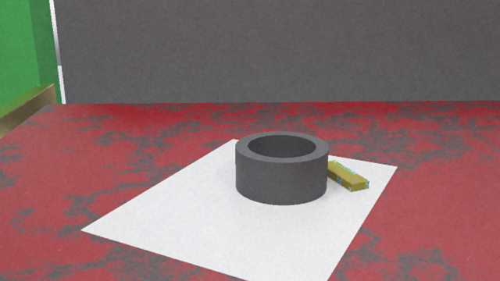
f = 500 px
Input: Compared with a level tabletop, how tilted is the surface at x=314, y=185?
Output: 90 deg
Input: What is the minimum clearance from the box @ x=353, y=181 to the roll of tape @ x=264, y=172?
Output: 1.0 cm
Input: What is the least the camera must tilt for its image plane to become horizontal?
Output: 71 deg
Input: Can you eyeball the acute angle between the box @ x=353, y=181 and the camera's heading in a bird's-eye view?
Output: 24 deg
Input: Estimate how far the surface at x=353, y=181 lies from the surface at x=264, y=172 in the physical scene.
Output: 10.9 cm
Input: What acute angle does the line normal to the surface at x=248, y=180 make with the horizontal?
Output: 0 deg
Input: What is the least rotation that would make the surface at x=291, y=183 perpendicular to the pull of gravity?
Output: 90 deg
